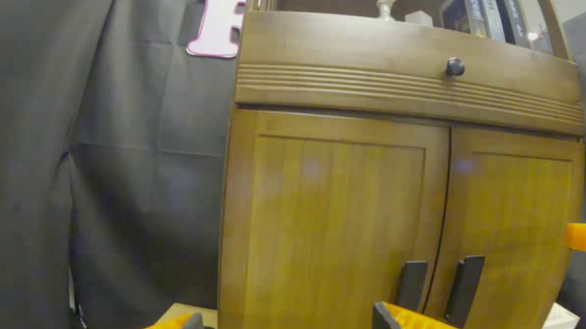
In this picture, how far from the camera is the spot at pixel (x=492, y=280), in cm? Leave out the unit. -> 37.7
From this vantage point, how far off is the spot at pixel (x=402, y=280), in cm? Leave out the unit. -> 36.8
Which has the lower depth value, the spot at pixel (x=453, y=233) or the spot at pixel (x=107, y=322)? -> spot at pixel (x=453, y=233)
